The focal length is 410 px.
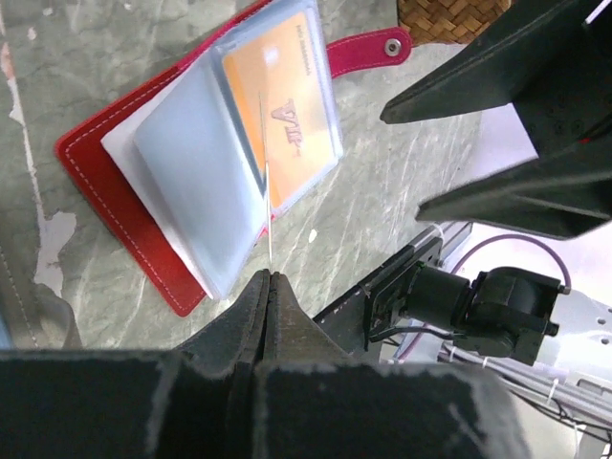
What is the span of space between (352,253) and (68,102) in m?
0.26

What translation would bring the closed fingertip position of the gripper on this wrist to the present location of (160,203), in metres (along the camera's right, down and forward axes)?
(-0.044, -0.029, 0.008)

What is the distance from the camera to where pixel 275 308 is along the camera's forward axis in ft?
0.34

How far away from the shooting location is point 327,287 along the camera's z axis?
0.33m

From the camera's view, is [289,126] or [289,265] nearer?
[289,126]

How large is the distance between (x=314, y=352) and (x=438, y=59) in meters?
0.40

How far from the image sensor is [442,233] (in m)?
0.56

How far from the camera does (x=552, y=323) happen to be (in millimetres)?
376

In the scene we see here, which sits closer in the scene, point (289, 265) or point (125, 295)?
point (125, 295)

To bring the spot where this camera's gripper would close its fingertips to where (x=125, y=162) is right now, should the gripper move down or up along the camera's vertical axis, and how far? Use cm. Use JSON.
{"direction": "up", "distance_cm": 4.2}

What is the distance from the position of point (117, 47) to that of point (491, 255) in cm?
69.5

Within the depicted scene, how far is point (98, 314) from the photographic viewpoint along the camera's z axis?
16.9cm

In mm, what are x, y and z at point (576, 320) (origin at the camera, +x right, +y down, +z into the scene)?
(241, 82, 375)

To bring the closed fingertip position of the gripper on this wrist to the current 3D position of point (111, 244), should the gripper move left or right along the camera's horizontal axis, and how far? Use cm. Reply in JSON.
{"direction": "left", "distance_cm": 6.8}

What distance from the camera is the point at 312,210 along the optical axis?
11.28 inches

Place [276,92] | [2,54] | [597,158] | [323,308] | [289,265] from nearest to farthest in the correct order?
[2,54], [597,158], [276,92], [289,265], [323,308]

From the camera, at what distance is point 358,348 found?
16.31 inches

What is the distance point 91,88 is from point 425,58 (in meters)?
0.32

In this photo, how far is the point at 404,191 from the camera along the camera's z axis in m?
0.42

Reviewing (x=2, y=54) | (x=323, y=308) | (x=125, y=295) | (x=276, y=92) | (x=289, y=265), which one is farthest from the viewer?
(x=323, y=308)

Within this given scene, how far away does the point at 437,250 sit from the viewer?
54.0 centimetres

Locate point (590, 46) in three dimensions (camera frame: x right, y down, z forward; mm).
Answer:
(122, -79, 182)

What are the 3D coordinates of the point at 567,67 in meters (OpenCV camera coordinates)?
(0.120, -0.074, 0.193)

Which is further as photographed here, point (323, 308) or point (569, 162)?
point (323, 308)

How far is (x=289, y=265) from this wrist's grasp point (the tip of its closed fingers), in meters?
0.13

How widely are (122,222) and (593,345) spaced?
39.3cm

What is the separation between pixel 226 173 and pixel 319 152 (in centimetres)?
7.0
